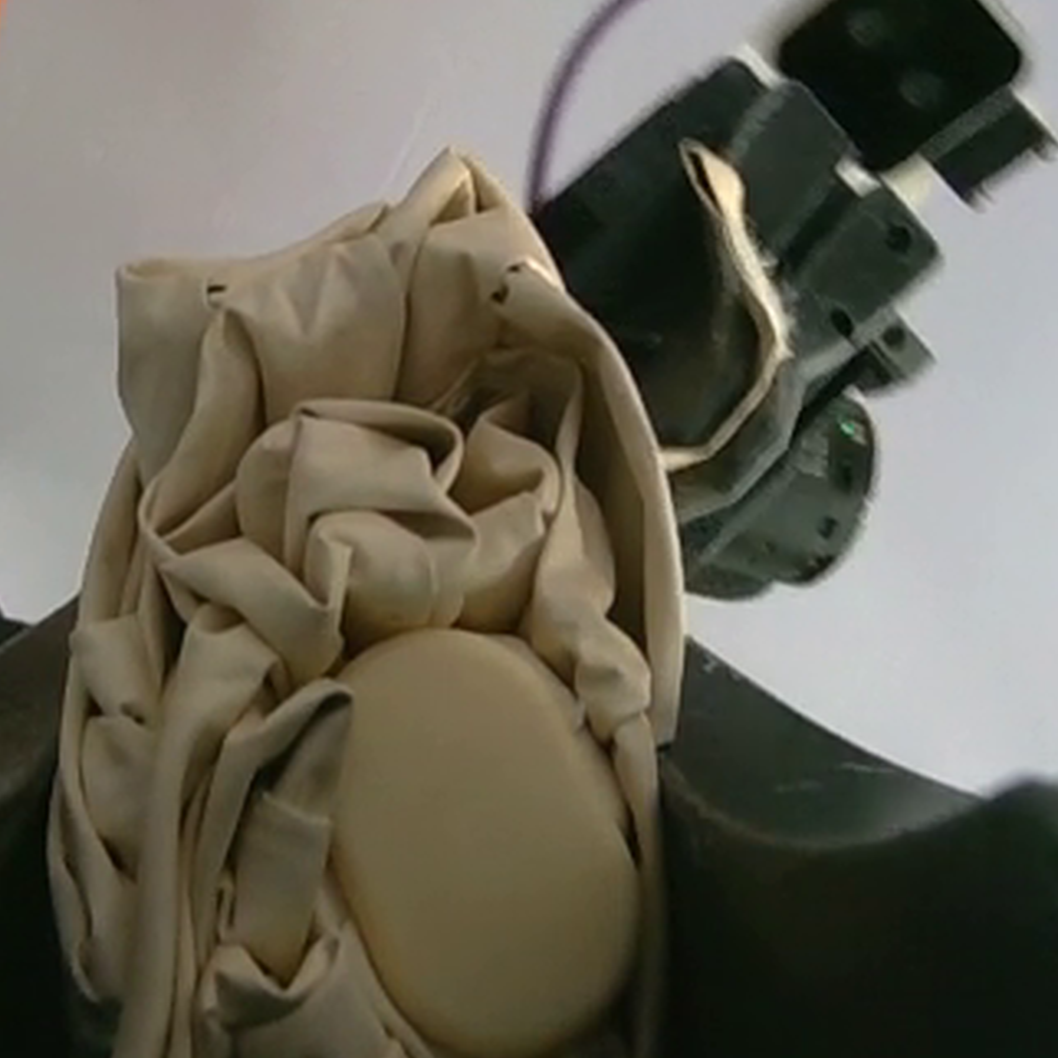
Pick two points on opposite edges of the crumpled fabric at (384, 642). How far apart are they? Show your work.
True span ≈ 4.3 cm
Endpoints: (70, 642), (685, 642)
Span in pixels = 685 - 70 = 615 px
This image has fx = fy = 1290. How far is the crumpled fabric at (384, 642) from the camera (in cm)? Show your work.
Depth = focal length × true span / span in pixels = 1290 × 4.3 / 615 = 9.0 cm
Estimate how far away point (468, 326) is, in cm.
10.3
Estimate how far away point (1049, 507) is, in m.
0.837
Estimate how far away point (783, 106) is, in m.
0.256
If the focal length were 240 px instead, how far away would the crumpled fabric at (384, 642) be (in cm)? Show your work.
Depth = focal length × true span / span in pixels = 240 × 4.3 / 615 = 1.7 cm
